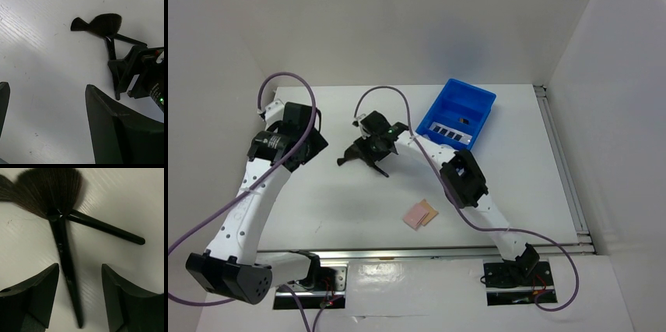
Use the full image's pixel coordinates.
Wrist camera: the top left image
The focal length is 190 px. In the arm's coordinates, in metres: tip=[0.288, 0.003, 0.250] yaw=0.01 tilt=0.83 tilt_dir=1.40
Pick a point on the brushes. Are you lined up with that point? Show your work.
Brushes: at (103, 24)
Going straight down, the gripper lands at: (27, 65)
Offset right in the image ≈ 0.145 m
Offset up in the image ≈ 0.083 m
Image right, in the arm's axes = (cos(yaw), sin(yaw)) = (cos(0.01), sin(0.01)) = (1.000, 0.010)
Image up, in the arm's axes = (-sin(yaw), cos(yaw)) = (-0.010, 1.000)
Move = offset right × image right + offset up × image up = 0.145 × (1.000, 0.010) + 0.083 × (-0.010, 1.000) = (0.144, 0.084) m
New position = tip + move = (0.288, 0.003) + (0.144, 0.084) = (0.432, 0.087) m
Length of the move = √(0.144² + 0.084²) = 0.167 m
Lined up (within 0.02 m)? 0.167 ≥ 0.02, so no
